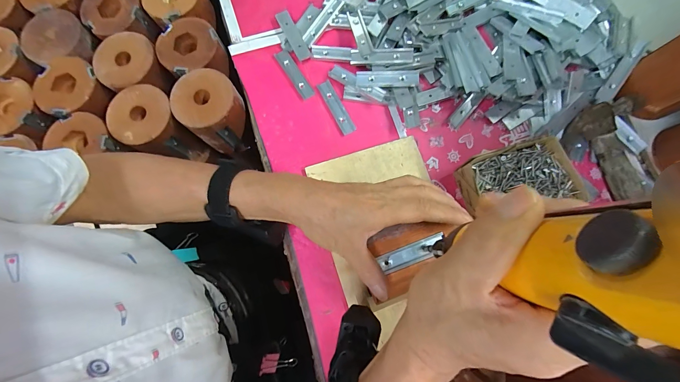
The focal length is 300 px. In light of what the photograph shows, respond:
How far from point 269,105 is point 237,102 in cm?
4.3

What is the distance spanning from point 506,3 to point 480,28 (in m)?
0.039

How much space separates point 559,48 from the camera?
36.1 centimetres

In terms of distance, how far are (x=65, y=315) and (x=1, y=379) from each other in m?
0.039

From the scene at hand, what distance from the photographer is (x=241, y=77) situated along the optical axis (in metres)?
0.402

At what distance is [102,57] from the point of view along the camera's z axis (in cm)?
37.5

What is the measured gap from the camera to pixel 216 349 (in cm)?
29.3

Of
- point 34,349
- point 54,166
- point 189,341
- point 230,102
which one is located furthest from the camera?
point 230,102

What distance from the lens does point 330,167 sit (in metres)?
0.371

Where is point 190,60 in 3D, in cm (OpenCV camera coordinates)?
(-18.8, -16.4, 37.3)

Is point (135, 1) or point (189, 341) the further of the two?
point (135, 1)

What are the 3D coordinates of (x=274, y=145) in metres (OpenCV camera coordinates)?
(-0.085, -0.059, 0.383)

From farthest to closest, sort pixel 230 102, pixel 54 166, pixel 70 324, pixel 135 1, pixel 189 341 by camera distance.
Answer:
pixel 135 1, pixel 230 102, pixel 189 341, pixel 54 166, pixel 70 324

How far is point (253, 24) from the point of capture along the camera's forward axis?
0.408 meters

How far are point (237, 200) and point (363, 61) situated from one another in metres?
0.244

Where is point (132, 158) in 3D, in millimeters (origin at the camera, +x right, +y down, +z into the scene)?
(-198, -31, 282)

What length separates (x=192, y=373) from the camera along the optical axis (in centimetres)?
25.4

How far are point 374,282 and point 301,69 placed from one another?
0.294 m

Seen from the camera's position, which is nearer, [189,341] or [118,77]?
[189,341]

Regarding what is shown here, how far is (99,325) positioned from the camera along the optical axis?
7.68 inches

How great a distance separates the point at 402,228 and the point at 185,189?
20.8 cm

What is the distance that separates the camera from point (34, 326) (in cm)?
16.1

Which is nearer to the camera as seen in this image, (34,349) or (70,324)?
(34,349)
